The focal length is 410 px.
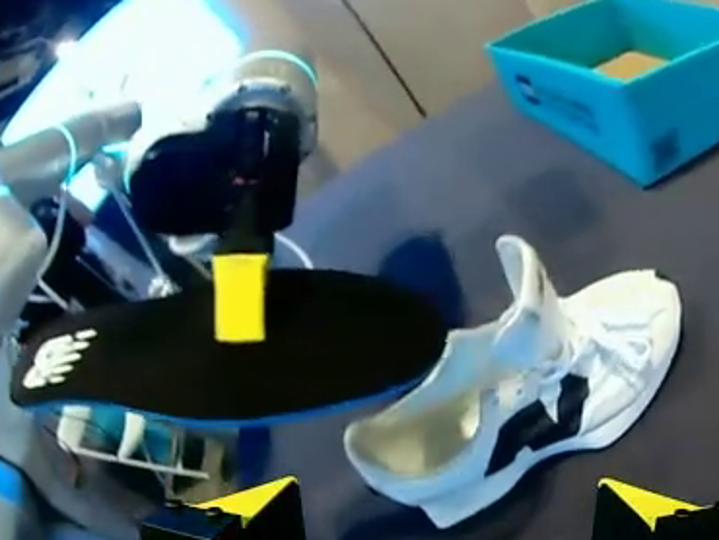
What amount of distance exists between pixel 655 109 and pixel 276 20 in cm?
174.3

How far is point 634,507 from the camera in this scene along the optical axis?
7.0 cm

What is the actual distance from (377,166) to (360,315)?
71.6cm

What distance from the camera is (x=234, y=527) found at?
0.226ft

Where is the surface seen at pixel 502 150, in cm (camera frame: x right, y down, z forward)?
(22.1, -20.1, 61.9)

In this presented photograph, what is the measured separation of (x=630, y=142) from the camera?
1.197ft

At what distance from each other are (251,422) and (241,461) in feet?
1.455

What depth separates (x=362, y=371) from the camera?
0.540ft

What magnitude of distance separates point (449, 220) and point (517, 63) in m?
0.269

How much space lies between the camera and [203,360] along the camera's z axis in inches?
6.40

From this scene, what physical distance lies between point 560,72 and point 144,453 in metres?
2.273

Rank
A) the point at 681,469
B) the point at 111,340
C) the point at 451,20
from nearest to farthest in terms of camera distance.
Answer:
1. the point at 111,340
2. the point at 681,469
3. the point at 451,20

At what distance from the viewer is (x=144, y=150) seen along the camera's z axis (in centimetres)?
22.7

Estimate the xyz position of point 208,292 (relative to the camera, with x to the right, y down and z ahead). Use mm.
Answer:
(-74, 8, 192)

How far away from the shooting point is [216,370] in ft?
0.524

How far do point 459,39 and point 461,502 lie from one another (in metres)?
1.839

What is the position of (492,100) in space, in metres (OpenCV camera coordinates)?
(0.255, -0.364, 0.772)

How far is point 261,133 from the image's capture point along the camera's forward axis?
0.221m

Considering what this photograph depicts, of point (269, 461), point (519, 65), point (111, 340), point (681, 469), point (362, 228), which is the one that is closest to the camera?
point (111, 340)

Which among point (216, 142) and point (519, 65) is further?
point (519, 65)

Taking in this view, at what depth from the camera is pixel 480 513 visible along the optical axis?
0.922ft

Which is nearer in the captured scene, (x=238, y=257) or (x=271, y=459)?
(x=238, y=257)

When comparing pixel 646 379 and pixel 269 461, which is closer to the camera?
pixel 646 379
